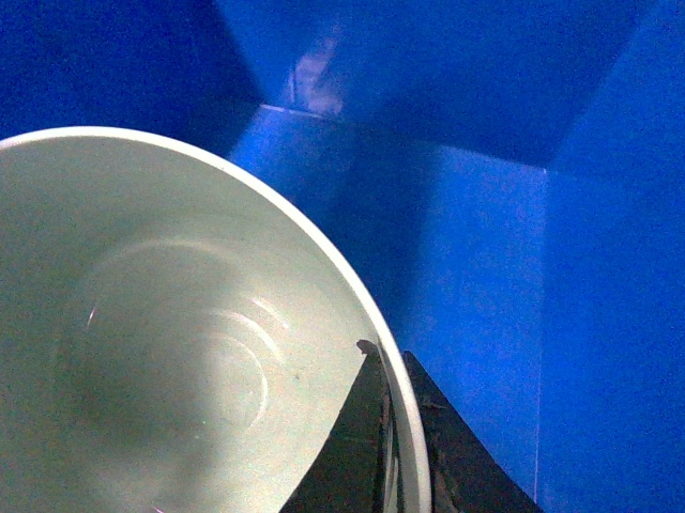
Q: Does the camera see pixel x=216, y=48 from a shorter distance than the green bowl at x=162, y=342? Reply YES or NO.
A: NO.
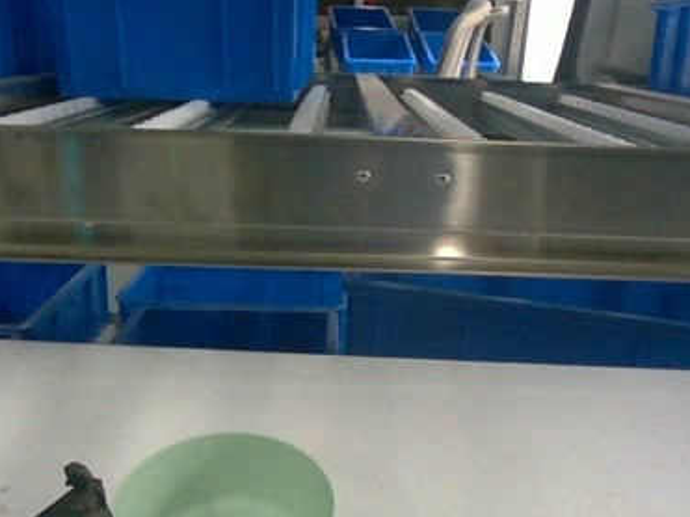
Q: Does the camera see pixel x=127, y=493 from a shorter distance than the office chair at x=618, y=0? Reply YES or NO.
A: YES.
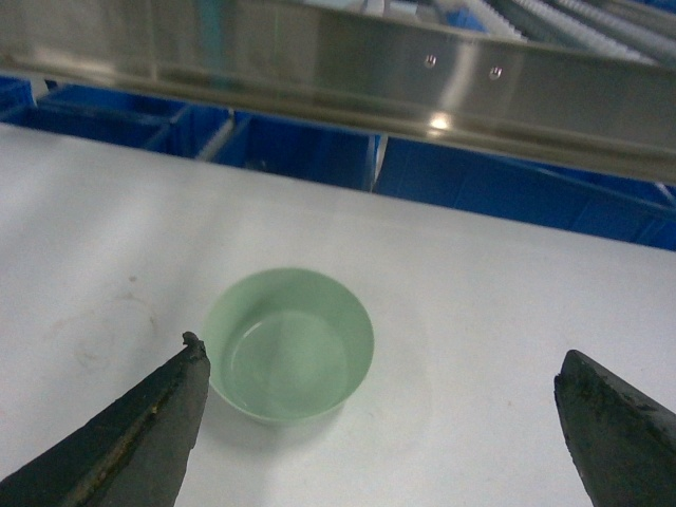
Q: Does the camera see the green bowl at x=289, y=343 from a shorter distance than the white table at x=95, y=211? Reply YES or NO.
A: YES.
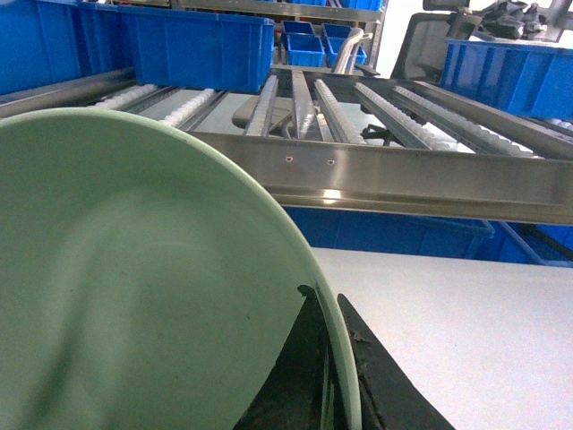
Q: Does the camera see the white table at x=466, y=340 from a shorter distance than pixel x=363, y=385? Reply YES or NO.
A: NO.
